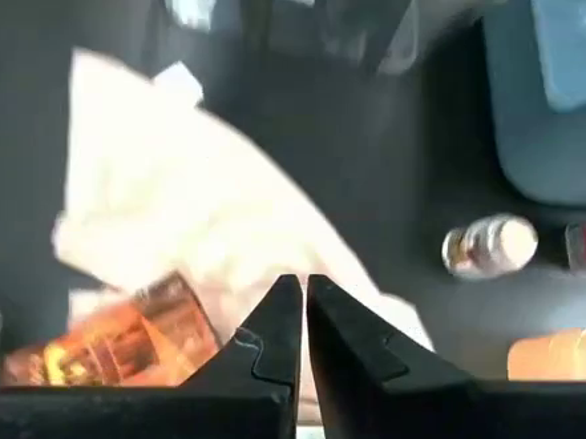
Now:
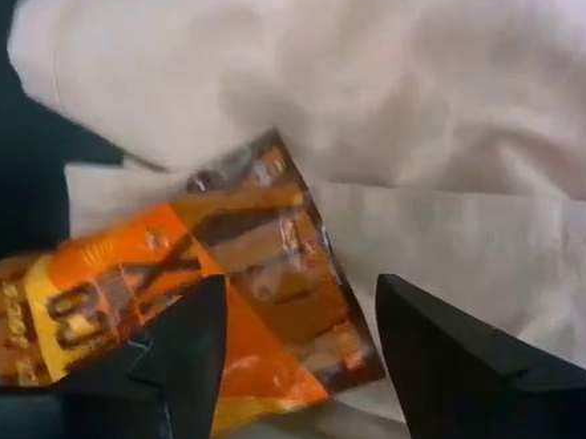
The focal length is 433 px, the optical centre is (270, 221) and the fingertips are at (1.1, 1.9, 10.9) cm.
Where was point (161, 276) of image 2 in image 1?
[124, 338]
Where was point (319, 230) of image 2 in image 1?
[203, 313]
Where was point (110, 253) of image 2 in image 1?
[97, 330]
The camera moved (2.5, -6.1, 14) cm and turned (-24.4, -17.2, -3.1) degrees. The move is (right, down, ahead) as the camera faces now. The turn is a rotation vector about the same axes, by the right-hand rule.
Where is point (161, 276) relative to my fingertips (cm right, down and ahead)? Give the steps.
In image 1: (124, 338)
Lens distortion: small
Corrected for the turn = (124, 338) rotated by (24.4, 17.2, 3.1) degrees = (262, 144)
Disparity in y = 144 - 276 = -132 px
Pixels from centre = 144 - 221 = -77 px
Depth = (focal length × move down - pixels from centre × move ahead) / disparity = (433 × (-6.1) - (-77) × 14) / (-132) = (-2641.3 - (-1078)) / (-132) = -1563.3 / (-132) = 11.8 cm
Right of the camera = (x - centre x) × depth / focal length = (161 - 270) × 11.8 / 433 = -3.0 cm
Down from the camera = (y - centre y) × depth / focal length = (276 - 221) × 11.8 / 433 = 1.5 cm
Offset = (right, down, depth) - fingertips = (-3.0, 1.5, 11.8) - (1.1, 1.9, 10.9) = (-4.1, -0.4, 0.9) cm
If I closed now, would that point be between the fingertips? maybe
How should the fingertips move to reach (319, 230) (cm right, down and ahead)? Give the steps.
In image 1: (203, 313)
Lens distortion: small
Corrected for the turn = (203, 313) rotated by (24.4, 17.2, 3.1) degrees = (336, 124)
Disparity in y = 124 - 230 = -106 px
Pixels from centre = 124 - 221 = -97 px
Depth = (focal length × move down - pixels from centre × move ahead) / disparity = (433 × (-6.1) - (-97) × 14) / (-106) = (-2641.3 - (-1358)) / (-106) = -1283.3 / (-106) = 12.1 cm
Right of the camera = (x - centre x) × depth / focal length = (319 - 270) × 12.1 / 433 = 1.4 cm
Down from the camera = (y - centre y) × depth / focal length = (230 - 221) × 12.1 / 433 = 0.3 cm
Offset = (right, down, depth) - fingertips = (1.4, 0.3, 12.1) - (1.1, 1.9, 10.9) = (0.3, -1.6, 1.2) cm
If I closed now, would that point be between the fingertips? no
